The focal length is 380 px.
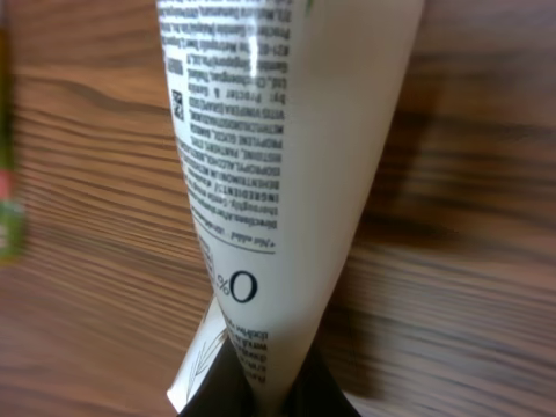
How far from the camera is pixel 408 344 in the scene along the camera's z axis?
0.121 m

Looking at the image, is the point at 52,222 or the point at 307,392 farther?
the point at 52,222

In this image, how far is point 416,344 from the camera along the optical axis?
120mm

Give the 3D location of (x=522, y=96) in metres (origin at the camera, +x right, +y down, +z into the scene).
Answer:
(0.060, -0.027, 0.092)

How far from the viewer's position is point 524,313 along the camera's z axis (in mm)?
105

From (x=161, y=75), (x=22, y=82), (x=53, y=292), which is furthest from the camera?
(x=53, y=292)

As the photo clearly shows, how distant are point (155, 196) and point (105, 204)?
0.029 metres

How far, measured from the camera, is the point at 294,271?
63 millimetres

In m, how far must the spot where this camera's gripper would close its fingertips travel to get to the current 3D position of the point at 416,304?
0.050

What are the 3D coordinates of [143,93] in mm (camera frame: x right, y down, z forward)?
(-50, -42, 136)

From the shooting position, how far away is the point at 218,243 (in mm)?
65

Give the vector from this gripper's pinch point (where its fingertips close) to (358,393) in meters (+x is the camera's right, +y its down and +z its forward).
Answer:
(0.031, 0.031, 0.038)

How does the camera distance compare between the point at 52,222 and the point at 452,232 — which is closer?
the point at 452,232

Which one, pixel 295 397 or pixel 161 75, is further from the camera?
pixel 161 75

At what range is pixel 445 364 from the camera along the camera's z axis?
4.62 inches

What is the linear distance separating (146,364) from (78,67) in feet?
0.436

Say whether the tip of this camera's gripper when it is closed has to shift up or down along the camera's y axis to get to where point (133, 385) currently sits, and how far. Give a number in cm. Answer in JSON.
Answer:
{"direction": "down", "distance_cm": 5.2}

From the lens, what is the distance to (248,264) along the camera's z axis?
63mm

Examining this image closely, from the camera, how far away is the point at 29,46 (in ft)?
0.502

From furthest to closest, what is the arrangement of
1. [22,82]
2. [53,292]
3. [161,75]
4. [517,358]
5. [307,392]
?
[53,292], [22,82], [161,75], [517,358], [307,392]

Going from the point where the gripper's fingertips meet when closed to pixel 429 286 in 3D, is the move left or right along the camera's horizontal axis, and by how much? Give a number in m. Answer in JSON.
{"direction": "right", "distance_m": 0.048}

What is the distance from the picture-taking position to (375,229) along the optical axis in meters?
0.116

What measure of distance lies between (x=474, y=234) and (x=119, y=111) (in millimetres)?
129

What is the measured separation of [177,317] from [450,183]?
11.8 cm

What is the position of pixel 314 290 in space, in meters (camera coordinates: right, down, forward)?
(0.006, 0.014, 0.066)

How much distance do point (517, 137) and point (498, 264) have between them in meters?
0.035
